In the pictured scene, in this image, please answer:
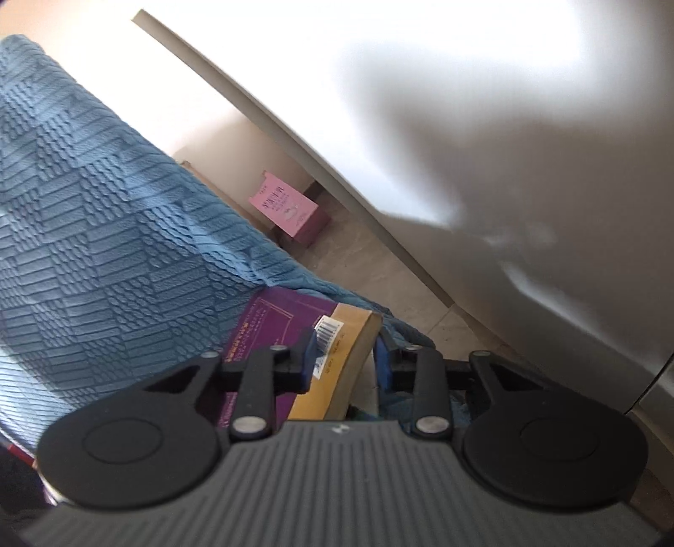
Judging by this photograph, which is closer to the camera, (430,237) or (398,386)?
(398,386)

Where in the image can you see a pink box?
(288, 208)

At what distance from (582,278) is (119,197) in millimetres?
343

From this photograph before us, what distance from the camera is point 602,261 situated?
8.7 centimetres

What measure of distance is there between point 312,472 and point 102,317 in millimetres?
327

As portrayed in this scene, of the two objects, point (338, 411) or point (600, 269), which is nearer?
point (600, 269)

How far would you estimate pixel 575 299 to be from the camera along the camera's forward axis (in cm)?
13.3

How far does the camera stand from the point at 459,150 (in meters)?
0.118

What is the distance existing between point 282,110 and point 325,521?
30.0cm

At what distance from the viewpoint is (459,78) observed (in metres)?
0.077

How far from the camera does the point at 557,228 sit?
0.335 feet

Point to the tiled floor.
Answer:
(362,261)

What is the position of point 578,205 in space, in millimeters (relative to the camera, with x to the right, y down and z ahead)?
(79, -18, 80)

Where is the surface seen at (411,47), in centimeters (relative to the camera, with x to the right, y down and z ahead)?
(2.2, -6.7, 7.9)

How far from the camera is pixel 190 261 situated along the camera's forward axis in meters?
0.269

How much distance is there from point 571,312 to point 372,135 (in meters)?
0.166

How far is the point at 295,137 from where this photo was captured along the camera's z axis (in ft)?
1.037

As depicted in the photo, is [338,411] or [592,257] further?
[338,411]

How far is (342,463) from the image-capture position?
45mm
